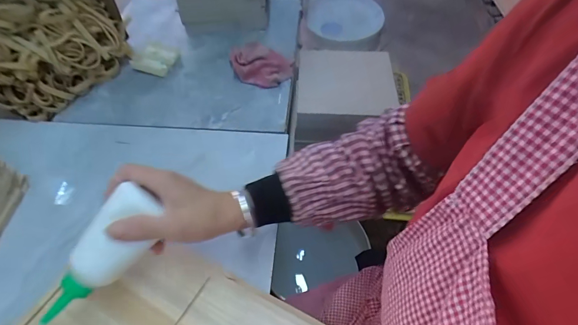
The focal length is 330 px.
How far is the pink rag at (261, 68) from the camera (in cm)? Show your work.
Opposite edges: (232, 50), (289, 79)
Physical span ≈ 11.5 cm
Span in pixels = √((289 - 232)² + (79 - 50)²) = 64 px
Distance from the camera = focal length × physical span / span in pixels = 330 × 11.5 / 64 = 59.3 cm
